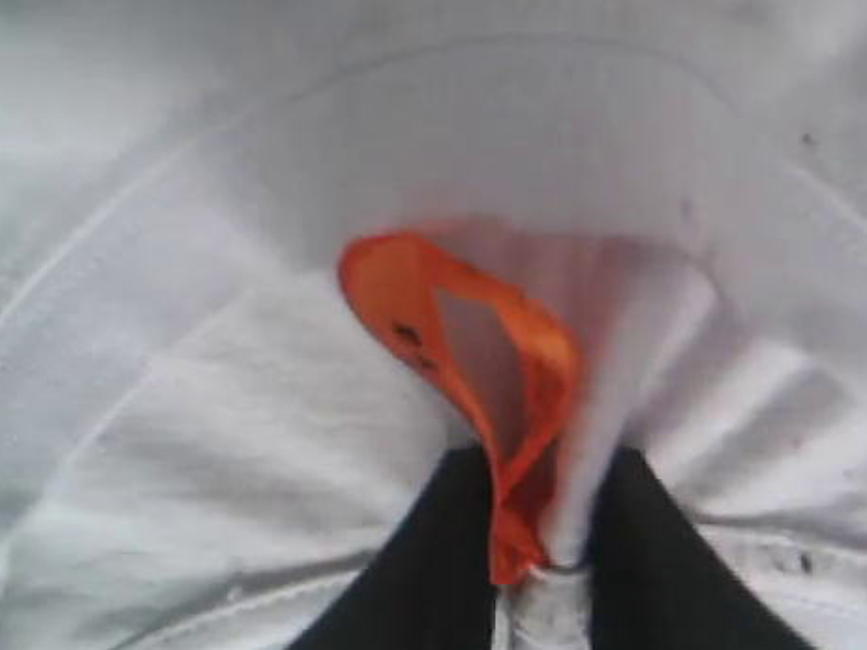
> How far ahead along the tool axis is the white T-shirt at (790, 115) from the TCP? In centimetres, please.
0.8 centimetres
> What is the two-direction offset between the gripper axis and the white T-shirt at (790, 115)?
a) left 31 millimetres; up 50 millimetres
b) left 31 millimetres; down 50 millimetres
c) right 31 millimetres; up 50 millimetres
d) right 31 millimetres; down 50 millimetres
c
